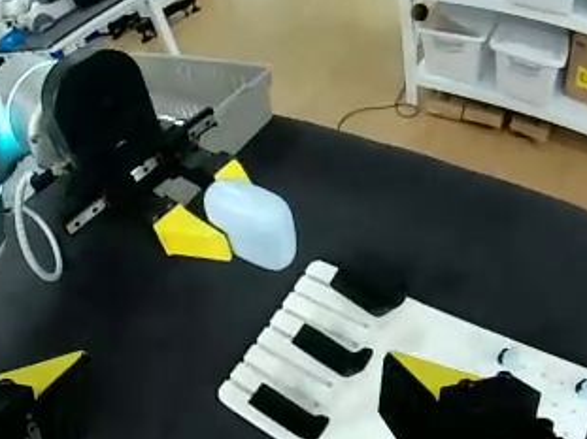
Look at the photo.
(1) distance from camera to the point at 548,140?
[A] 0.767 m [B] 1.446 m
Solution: [B]
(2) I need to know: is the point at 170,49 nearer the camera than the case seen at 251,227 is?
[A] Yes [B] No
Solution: [B]
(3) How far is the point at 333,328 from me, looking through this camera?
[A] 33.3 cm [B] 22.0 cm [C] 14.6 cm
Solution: [A]
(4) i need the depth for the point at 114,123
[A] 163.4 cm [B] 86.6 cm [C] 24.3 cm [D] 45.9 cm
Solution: [C]
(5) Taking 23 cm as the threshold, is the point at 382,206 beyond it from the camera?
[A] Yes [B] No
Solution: [A]
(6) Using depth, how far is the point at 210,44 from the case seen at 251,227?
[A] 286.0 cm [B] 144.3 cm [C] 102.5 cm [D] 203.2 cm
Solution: [A]
